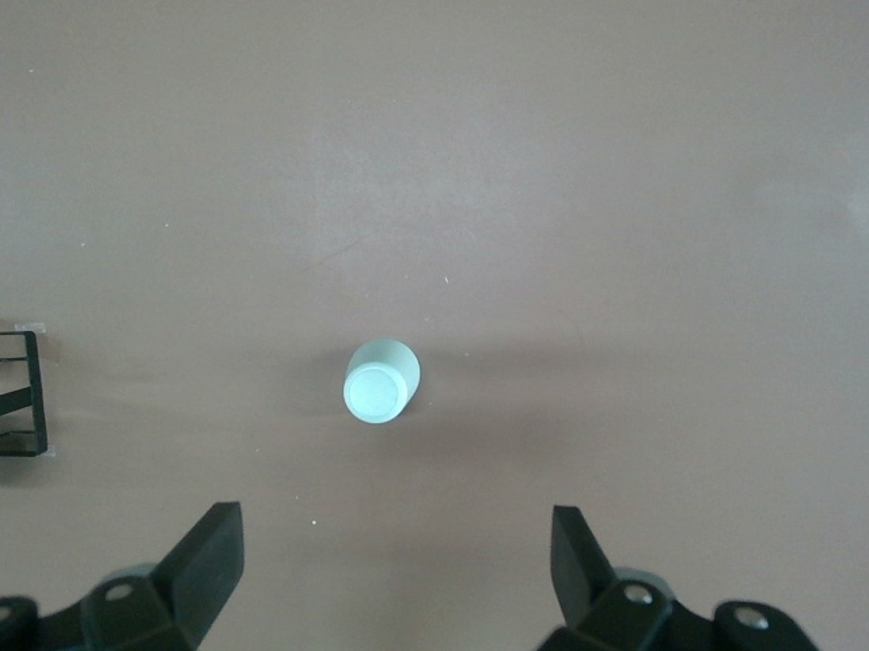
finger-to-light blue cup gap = 29.4 cm.
